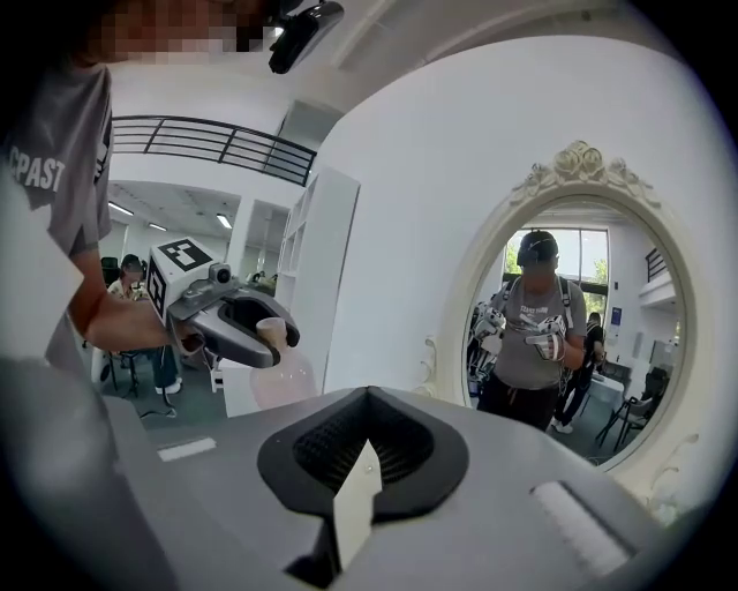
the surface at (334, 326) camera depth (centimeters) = 100
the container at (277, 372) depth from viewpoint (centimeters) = 16
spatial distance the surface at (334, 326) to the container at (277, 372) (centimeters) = 86
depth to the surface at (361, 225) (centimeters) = 89
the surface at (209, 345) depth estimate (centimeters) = 13
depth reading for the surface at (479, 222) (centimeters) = 36
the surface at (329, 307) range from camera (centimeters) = 101
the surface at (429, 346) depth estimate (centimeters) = 44
